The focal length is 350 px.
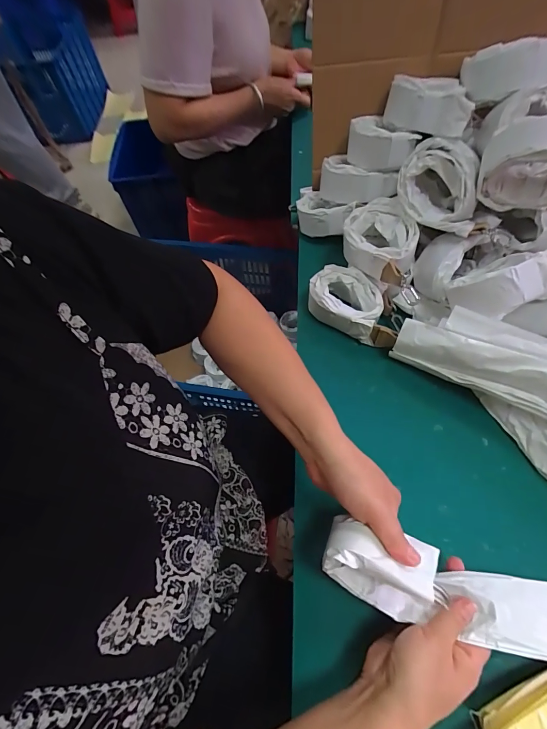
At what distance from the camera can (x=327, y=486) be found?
30.5 centimetres

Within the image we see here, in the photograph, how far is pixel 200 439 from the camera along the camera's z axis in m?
0.301

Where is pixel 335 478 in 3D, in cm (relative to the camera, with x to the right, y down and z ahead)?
(5.3, 9.8, 29.6)

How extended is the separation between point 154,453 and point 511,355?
1.230ft

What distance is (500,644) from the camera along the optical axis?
0.284 metres

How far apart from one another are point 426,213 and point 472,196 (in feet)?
0.176

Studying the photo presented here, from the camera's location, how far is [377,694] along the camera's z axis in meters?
0.265

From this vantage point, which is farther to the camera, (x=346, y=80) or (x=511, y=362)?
(x=346, y=80)

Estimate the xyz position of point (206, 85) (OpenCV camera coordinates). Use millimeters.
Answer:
(-142, -590, 734)

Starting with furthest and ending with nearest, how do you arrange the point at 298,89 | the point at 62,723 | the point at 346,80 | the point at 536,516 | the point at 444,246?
1. the point at 298,89
2. the point at 346,80
3. the point at 444,246
4. the point at 536,516
5. the point at 62,723

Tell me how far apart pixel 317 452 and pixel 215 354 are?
0.149m

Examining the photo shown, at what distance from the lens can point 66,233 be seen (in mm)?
209

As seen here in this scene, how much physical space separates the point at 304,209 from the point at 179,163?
0.844 meters

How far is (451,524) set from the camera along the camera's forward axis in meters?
0.375

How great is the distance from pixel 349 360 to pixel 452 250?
0.191 m

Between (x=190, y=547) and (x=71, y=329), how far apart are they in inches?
6.93

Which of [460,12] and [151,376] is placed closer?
[151,376]

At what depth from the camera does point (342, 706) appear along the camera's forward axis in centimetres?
27.0

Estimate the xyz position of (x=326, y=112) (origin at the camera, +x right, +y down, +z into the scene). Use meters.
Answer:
(0.104, -0.496, 0.682)

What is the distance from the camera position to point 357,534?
289 millimetres

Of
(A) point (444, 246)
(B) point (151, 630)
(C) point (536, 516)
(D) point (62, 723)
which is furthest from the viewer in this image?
(A) point (444, 246)

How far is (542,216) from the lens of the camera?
0.422m

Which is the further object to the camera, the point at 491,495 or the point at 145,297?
the point at 491,495
